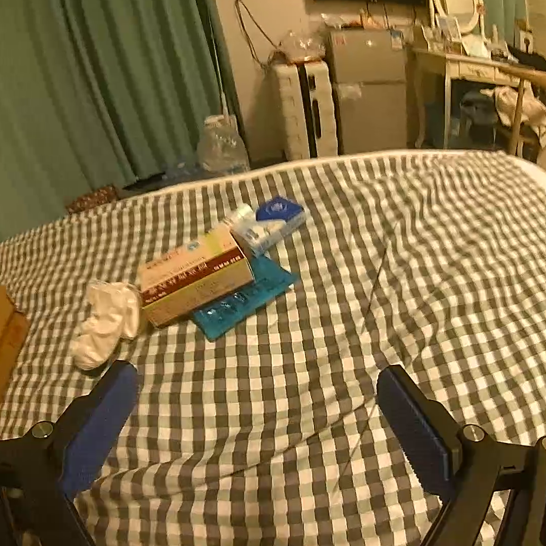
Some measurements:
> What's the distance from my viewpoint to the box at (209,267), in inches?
Around 10.9 inches.
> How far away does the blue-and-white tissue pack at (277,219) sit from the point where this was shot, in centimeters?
It's 32.5 centimeters away.
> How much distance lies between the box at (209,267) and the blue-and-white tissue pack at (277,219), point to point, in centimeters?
Somewhere around 9.5 centimeters.
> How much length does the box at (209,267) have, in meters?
Maybe 0.102 meters.
